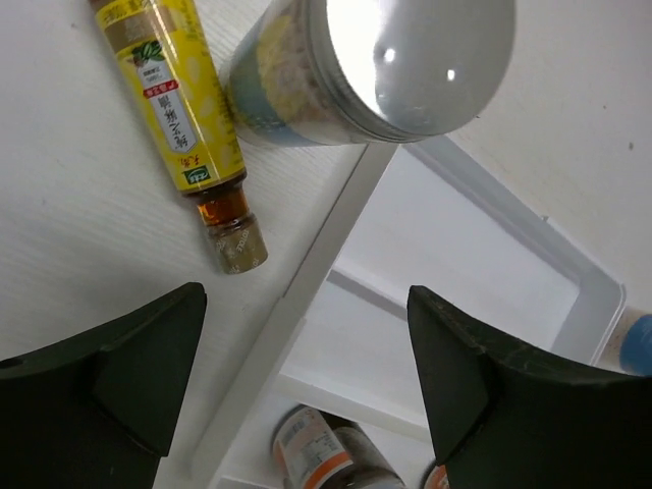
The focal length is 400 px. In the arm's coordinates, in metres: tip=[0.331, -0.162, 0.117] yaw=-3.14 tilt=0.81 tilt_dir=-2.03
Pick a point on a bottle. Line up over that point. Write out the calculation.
Bottle: at (155, 36)
Where the gripper would land: (250, 257)
Error right in the image ≈ -0.043 m
Error up in the image ≈ 0.101 m
Image right, in the arm's axes = (cos(yaw), sin(yaw)) = (cos(-3.14), sin(-3.14)) = (-1.000, -0.002)
Image up, in the arm's axes = (-sin(yaw), cos(yaw)) = (0.002, -1.000)
Move = error right * image right + error up * image up = -0.043 * (-1.000, -0.002) + 0.101 * (0.002, -1.000) = (0.043, -0.101) m
Target = tip + move = (0.331, -0.162) + (0.043, -0.101) = (0.374, -0.263) m
Distance to move = sqrt(0.043^2 + (-0.101)^2) = 0.110 m
Lined up already (within 0.02 m)? 0.110 >= 0.02, so no
